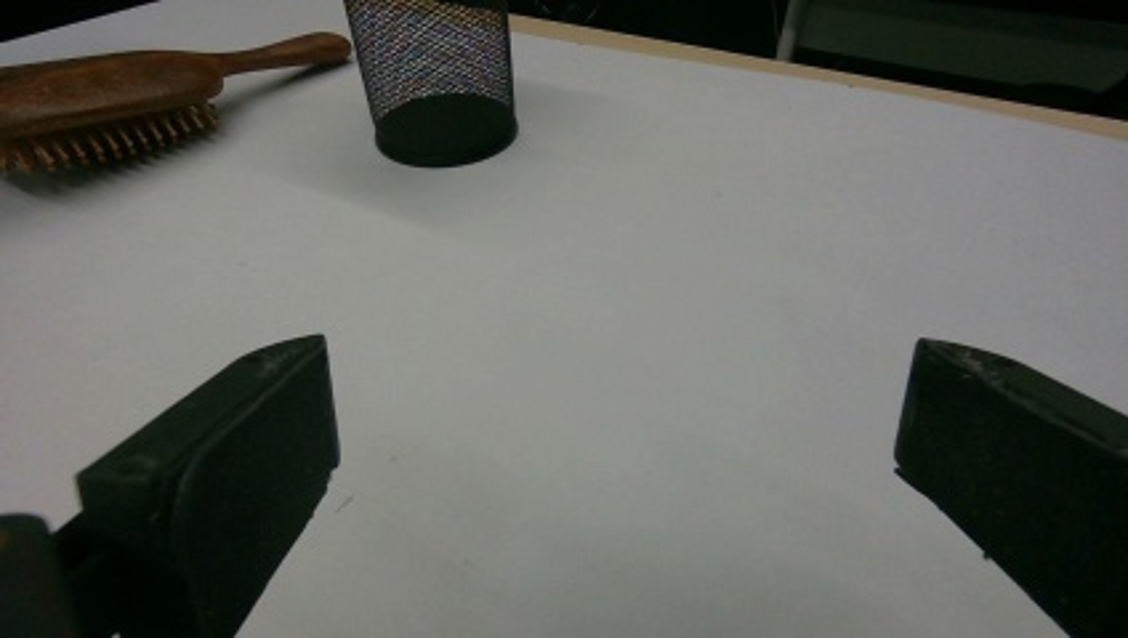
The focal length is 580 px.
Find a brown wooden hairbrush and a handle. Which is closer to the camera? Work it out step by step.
Brown wooden hairbrush: at (97, 110), depth ≈ 28.7 cm
Handle: at (317, 46), depth ≈ 40.3 cm
Comparison: 28.7 < 40.3
Closer: brown wooden hairbrush
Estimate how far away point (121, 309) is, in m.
0.236
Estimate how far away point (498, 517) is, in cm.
16.9
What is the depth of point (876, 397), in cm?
19.9
